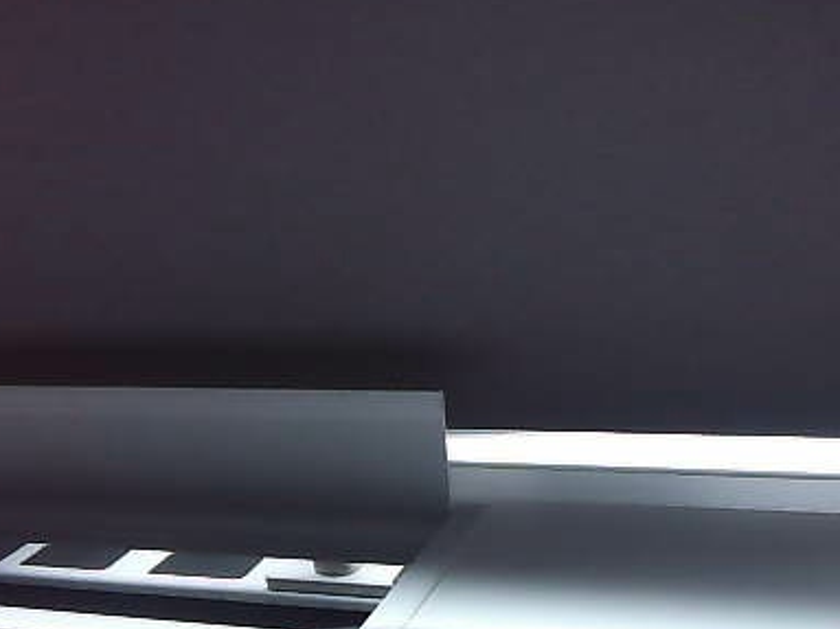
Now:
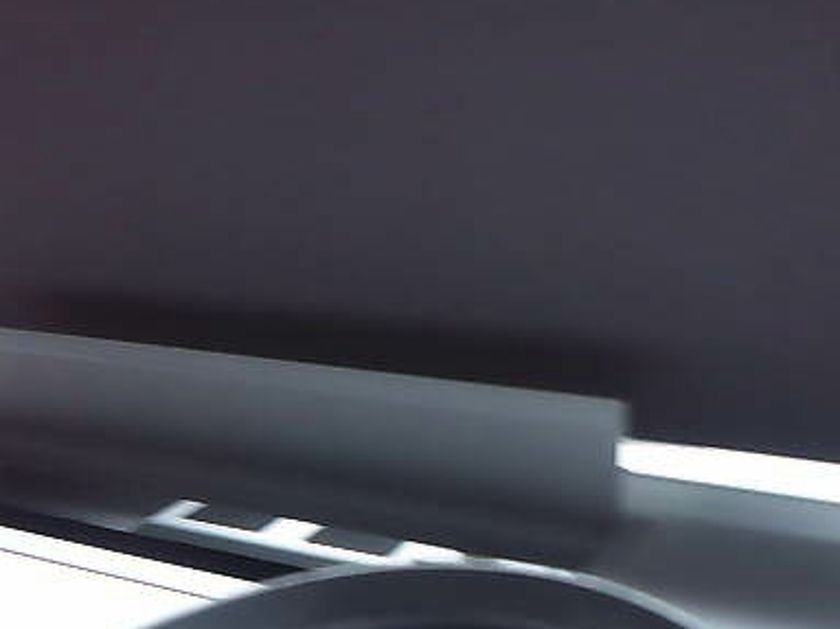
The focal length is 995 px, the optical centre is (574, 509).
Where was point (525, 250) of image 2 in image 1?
[328, 260]
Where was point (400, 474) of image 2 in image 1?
[235, 490]
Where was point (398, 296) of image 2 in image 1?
[212, 317]
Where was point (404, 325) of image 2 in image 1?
[223, 344]
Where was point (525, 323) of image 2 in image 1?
[339, 330]
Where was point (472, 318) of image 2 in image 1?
[288, 331]
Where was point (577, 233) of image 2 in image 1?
[376, 238]
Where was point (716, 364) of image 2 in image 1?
[523, 351]
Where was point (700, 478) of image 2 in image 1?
[528, 461]
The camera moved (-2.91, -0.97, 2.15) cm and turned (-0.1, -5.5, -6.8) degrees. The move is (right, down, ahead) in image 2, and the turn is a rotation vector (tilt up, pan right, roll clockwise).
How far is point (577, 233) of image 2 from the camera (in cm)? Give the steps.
Same point in image 1: (376, 238)
Lens distortion: small
Corrected for the turn = (376, 238) rotated by (0.1, 5.5, 6.8) degrees = (506, 224)
Shift in x = 506 − 577 = -71 px
Pixels from centre = 506 − 574 = -68 px
Depth = (focal length × move right − pixels from centre × move ahead) ÷ shift = (995 × (-2.91) − (-68) × 2.15) ÷ (-71) = (-2895.45 − (-146.2)) ÷ (-71) = -2749.25 ÷ (-71) = 38.7 cm
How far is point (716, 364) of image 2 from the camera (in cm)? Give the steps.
Same point in image 1: (523, 351)
Lens distortion: small
Corrected for the turn = (523, 351) rotated by (0.1, 5.5, 6.8) degrees = (638, 350)
Shift in x = 638 − 716 = -78 px
Pixels from centre = 638 − 574 = 64 px
Depth = (focal length × move right − pixels from centre × move ahead) ÷ shift = (995 × (-2.91) − 64 × 2.15) ÷ (-78) = (-2895.45 − 137.6) ÷ (-78) = -3033.05 ÷ (-78) = 38.9 cm
